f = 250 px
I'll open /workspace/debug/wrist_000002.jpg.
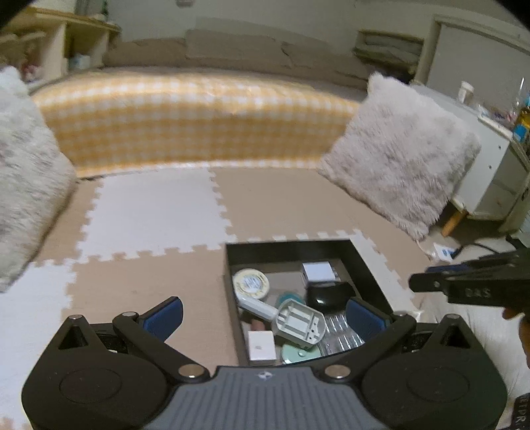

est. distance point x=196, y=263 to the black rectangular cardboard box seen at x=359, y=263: 0.256 meters
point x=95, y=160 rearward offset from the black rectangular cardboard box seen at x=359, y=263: 0.145 meters
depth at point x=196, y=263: 0.386 meters
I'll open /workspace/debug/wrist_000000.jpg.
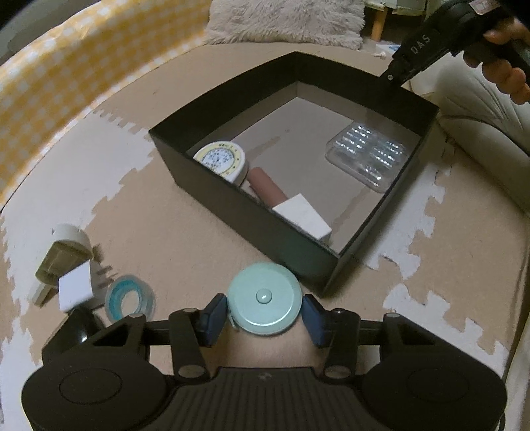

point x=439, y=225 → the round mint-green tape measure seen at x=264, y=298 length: 0.174 meters
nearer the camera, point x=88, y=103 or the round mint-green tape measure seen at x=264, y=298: The round mint-green tape measure seen at x=264, y=298
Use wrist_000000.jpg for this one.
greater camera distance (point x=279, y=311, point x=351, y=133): Point x=351, y=133
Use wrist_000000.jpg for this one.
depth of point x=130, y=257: 0.200 meters
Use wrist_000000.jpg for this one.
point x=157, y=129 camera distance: 0.178 meters
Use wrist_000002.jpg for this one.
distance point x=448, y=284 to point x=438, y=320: 0.204 meters
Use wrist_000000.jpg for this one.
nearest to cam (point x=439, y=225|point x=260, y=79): Point x=439, y=225
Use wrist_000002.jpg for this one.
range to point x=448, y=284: 0.158 meters
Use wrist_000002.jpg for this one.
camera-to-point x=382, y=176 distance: 0.556 meters
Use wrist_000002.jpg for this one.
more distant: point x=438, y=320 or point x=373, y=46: Point x=373, y=46
